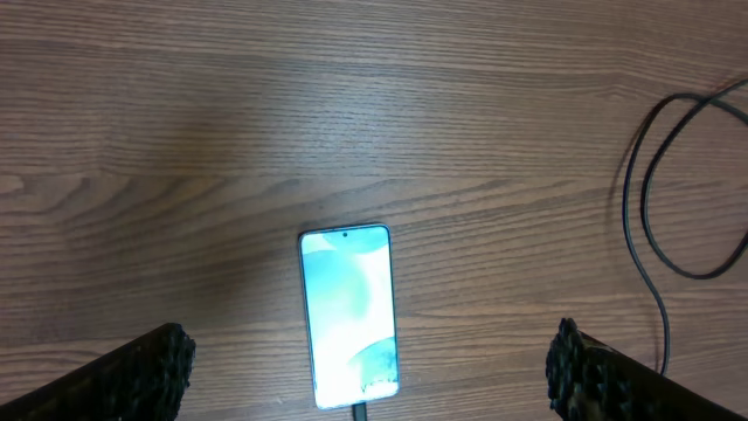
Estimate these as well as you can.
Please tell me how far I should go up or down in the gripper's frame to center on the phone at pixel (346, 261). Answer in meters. 0.101 down
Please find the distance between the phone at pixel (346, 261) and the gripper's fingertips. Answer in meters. 0.217
